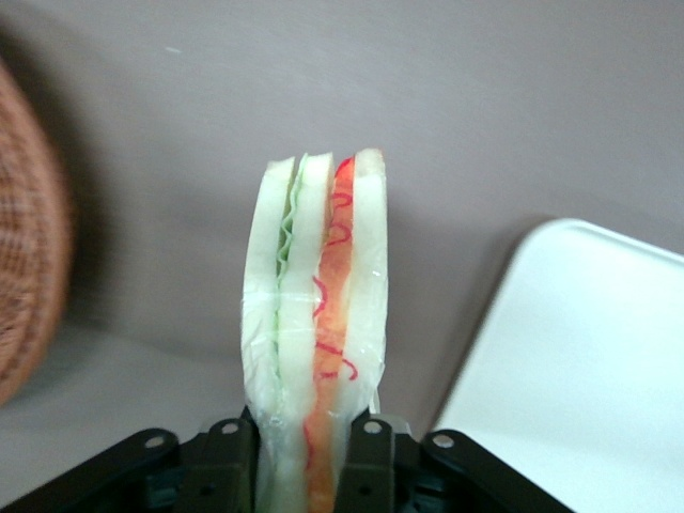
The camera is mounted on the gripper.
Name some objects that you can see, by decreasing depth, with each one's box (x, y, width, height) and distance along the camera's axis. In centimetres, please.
white tray: [436, 219, 248, 294], 29.6 cm
brown wicker basket: [0, 63, 72, 341], 21.7 cm

